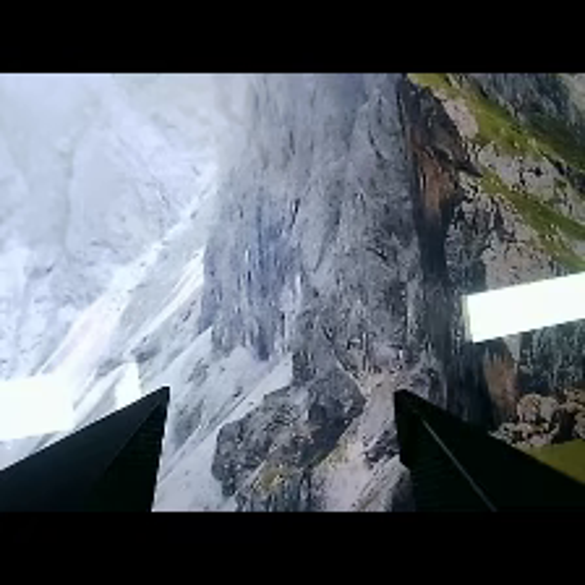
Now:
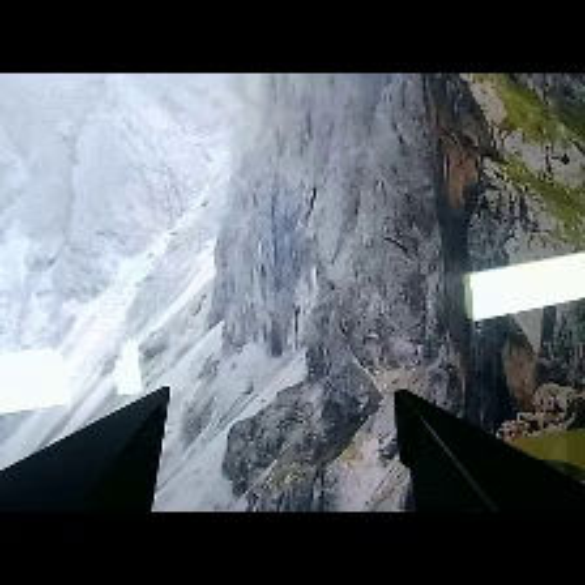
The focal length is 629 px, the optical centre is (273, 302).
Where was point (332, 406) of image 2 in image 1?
[318, 409]
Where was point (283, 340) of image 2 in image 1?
[269, 345]
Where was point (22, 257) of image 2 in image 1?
[21, 265]
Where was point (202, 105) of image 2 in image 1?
[190, 123]
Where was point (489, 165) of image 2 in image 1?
[464, 178]
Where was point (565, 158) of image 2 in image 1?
[537, 170]
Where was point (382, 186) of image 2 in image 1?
[361, 198]
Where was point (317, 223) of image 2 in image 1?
[300, 233]
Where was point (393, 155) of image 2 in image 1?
[371, 169]
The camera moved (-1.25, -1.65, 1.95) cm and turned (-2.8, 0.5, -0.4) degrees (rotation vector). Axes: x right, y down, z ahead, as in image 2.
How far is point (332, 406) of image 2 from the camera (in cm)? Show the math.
In image 1: (318, 409)
Lens distortion: small
Without the rotation = (318, 409) rotated by (2.8, -0.5, 0.4) degrees = (312, 378)
Disparity in y = 378 - 406 = -28 px
Pixels from centre = 378 - 302 = 76 px
Depth = (focal length · move down - pixels from centre · move ahead) / disparity = (629 · (-1.65) - 76 · 1.95) / (-28) = (-1037.85 - 148.2) / (-28) = -1186.05 / (-28) = 42.4 cm
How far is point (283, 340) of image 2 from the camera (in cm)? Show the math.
In image 1: (269, 345)
Lens distortion: small
Without the rotation = (269, 345) rotated by (2.8, -0.5, 0.4) degrees = (263, 314)
Disparity in y = 314 - 340 = -26 px
Pixels from centre = 314 - 302 = 12 px
Depth = (focal length · move down - pixels from centre · move ahead) / disparity = (629 · (-1.65) - 12 · 1.95) / (-26) = (-1037.85 - 23.4) / (-26) = -1061.25 / (-26) = 40.8 cm
